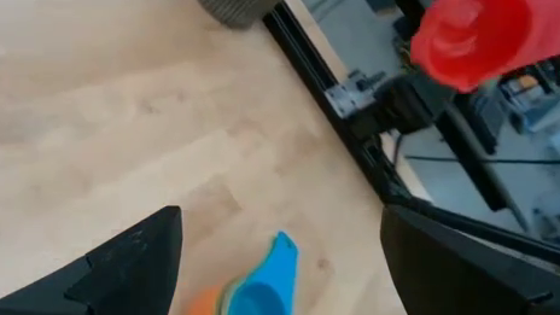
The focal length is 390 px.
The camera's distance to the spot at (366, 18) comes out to 134.3 inches.
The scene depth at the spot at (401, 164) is 30.6 inches.
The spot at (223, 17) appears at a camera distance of 22.2 inches.
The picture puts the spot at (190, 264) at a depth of 14.3 inches.
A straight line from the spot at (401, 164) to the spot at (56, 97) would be 24.5 inches long.
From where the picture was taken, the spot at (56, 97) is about 13.3 inches away.
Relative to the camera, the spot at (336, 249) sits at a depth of 20.8 inches.
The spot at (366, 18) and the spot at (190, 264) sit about 134.2 inches from each other.
